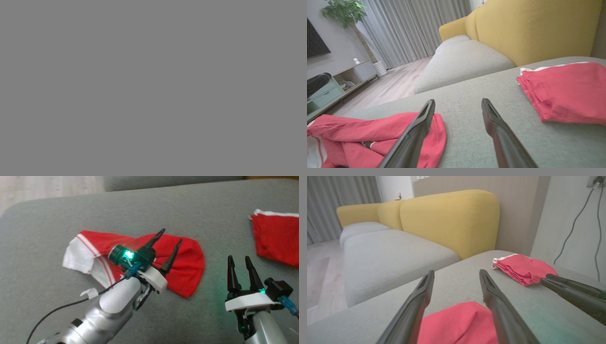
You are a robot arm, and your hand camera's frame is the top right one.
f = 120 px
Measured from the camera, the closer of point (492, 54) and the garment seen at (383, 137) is the garment seen at (383, 137).
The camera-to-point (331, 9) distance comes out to 82.4 inches.
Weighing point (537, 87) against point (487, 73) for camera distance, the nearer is point (537, 87).
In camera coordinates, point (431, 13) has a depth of 120.3 inches.
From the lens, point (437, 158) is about 6.7 inches away.
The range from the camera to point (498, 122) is 3.0 inches.
